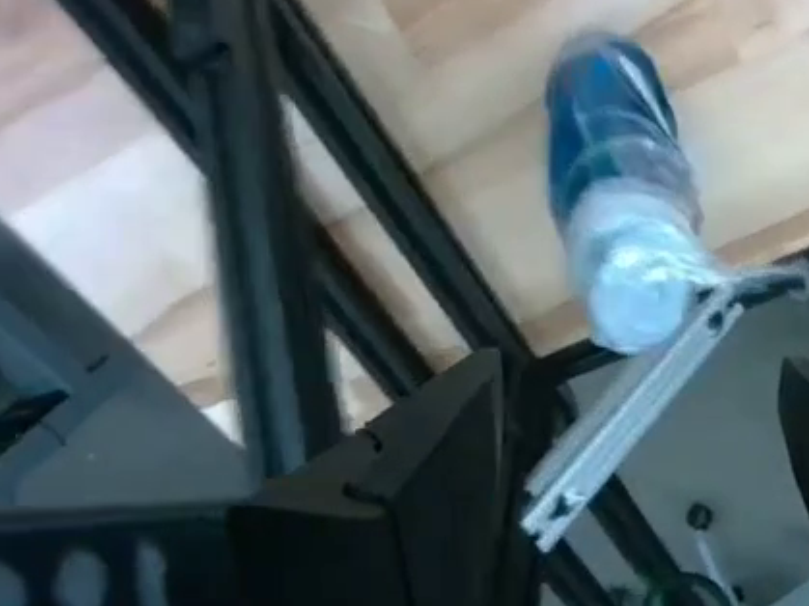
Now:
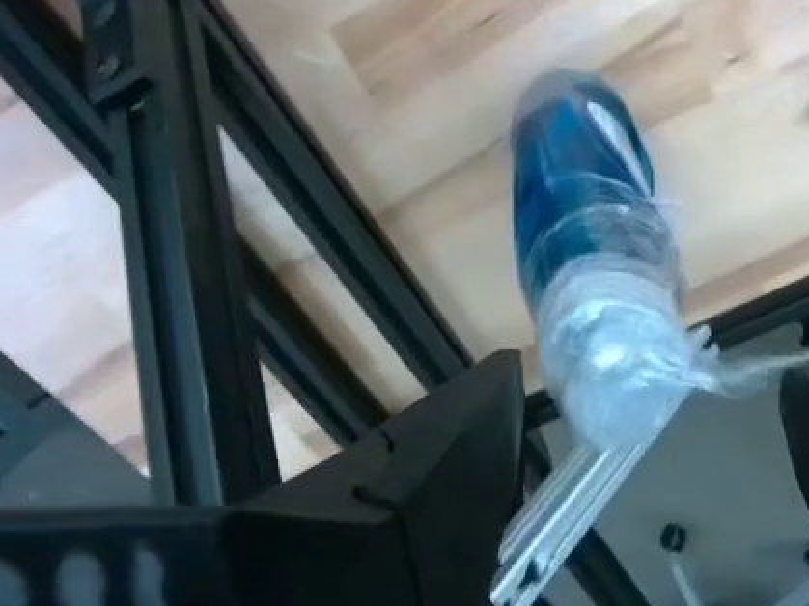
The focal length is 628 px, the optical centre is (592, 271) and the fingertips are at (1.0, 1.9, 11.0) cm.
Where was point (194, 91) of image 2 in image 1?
[262, 55]
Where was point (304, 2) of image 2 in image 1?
out of view
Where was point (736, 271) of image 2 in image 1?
[758, 232]
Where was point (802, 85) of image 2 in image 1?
out of view
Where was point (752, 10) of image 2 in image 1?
out of view
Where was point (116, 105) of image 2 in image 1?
[196, 65]
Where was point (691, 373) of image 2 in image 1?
[707, 275]
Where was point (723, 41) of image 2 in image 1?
[749, 7]
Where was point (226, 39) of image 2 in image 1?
[289, 8]
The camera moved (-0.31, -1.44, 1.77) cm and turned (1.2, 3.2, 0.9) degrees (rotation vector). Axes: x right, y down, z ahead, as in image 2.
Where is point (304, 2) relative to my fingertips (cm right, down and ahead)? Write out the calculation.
Match in image 1: out of view, so can't triangulate
Depth by eye ~ 24.6 cm
Right of the camera ~ -11.4 cm
Down from the camera ~ -10.7 cm
From the fingertips = (right, down, depth) - fingertips = (-11.4, -10.7, 24.6) - (1.0, 1.9, 11.0) = (-12.4, -12.6, 13.6) cm
Would closing now pinch that exact spot? no
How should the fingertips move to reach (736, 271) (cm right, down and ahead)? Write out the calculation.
Match in image 1: (758, 232)
Lens distortion: small
Without the rotation = (758, 232) rotated by (-1.2, -3.2, -0.9) degrees = (720, 243)
Shift in y = 243 - 271 = -28 px
Pixels from centre = 243 - 271 = -28 px
Depth = (focal length * move down - pixels from centre * move ahead) / shift = (628 * (-1.44) - (-28) * 1.77) / (-28) = (-904.32 - (-49.56)) / (-28) = -854.76 / (-28) = 30.5 cm
Right of the camera = (x - centre x) * depth / focal length = (736 - 592) * 30.5 / 628 = 7.0 cm
Down from the camera = (y - centre y) * depth / focal length = (271 - 271) * 30.5 / 628 = 0.0 cm
From the fingertips = (right, down, depth) - fingertips = (7.0, 0.0, 30.5) - (1.0, 1.9, 11.0) = (6.0, -1.9, 19.5) cm
Would closing now pinch that exact spot? no
